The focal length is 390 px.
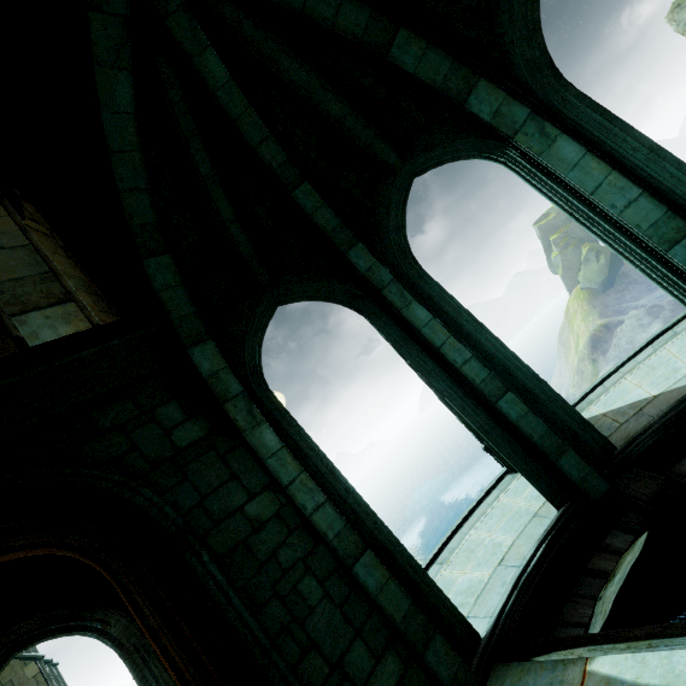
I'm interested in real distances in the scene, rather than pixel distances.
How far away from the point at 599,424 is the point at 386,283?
508 centimetres

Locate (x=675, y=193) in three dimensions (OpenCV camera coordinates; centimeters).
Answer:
(432, -194, 474)

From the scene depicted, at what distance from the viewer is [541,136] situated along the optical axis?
17.2ft

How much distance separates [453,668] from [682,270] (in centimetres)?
580

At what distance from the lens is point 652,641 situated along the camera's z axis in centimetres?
351

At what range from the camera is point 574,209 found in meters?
5.74

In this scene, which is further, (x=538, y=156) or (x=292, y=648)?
(x=538, y=156)

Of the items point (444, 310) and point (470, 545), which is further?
point (470, 545)

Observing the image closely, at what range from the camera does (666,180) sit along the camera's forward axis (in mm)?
4781

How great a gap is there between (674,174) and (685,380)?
3.39 metres

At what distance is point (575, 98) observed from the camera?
5.10 metres

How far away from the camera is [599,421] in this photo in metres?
7.51

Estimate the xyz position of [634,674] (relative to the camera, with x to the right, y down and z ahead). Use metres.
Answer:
(2.45, 2.77, 3.23)

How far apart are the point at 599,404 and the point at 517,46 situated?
702cm

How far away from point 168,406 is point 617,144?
22.8ft

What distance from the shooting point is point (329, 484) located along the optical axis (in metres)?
5.56

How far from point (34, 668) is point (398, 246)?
3221 centimetres

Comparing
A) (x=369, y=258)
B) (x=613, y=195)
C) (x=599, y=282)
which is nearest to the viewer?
(x=613, y=195)

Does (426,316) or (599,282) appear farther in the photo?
(599,282)

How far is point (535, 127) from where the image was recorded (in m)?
5.23

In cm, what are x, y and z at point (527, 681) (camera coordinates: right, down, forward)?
(194, 354, 409)

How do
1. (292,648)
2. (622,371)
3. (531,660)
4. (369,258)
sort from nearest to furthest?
(292,648) → (531,660) → (369,258) → (622,371)

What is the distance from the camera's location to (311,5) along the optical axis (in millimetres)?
4795
